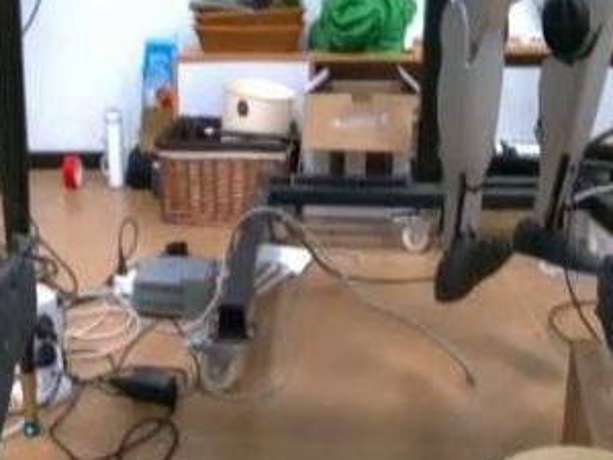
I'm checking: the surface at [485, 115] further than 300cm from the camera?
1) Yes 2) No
2)
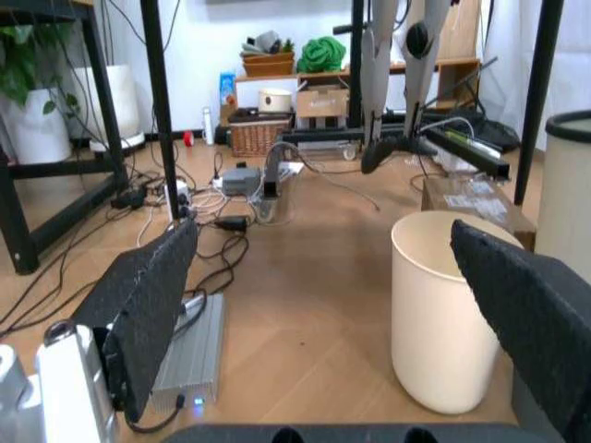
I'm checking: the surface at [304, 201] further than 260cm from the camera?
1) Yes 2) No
2)
